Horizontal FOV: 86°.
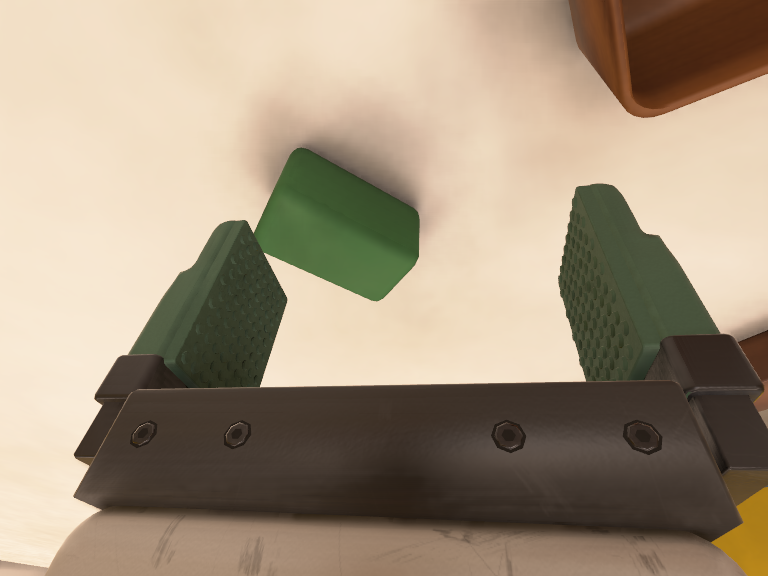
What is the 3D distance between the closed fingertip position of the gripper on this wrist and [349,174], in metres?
0.077

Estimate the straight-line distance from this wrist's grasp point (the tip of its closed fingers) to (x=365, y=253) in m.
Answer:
0.052

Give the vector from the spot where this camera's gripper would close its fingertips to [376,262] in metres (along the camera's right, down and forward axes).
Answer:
(-0.011, 0.000, 0.053)

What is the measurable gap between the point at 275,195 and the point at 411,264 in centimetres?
6.5

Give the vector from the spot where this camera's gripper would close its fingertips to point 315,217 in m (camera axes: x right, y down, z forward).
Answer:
(-0.036, -0.017, 0.037)

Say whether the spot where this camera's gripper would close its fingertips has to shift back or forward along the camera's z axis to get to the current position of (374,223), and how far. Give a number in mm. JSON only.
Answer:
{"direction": "forward", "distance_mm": 48}

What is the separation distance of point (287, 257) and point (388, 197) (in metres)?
0.056

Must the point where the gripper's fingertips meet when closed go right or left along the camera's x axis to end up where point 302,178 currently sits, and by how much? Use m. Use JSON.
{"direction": "left", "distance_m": 0.041}

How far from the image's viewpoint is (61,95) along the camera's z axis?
17.9cm

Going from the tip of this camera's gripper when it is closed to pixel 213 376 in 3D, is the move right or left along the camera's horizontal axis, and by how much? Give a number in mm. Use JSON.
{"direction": "left", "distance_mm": 51}

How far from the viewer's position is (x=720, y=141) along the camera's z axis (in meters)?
0.173

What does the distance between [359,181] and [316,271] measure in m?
0.047

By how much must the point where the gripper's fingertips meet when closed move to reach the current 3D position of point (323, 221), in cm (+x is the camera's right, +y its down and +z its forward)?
(-3.3, -1.6, 3.9)

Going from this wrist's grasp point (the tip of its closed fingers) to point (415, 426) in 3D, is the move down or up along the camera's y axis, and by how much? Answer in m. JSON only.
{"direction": "down", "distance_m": 0.033}

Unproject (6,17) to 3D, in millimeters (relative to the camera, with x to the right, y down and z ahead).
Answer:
(-146, -105, 158)

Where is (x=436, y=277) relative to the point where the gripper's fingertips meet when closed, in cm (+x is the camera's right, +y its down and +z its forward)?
(2.4, 0.5, 11.4)

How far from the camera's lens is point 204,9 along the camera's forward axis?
151mm

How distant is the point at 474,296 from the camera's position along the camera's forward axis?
0.254 metres

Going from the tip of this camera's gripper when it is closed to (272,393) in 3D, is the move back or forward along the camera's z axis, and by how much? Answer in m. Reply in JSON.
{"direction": "back", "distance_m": 0.059}

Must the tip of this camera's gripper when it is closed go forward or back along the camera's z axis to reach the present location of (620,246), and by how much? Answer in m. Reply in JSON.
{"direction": "back", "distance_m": 0.041}
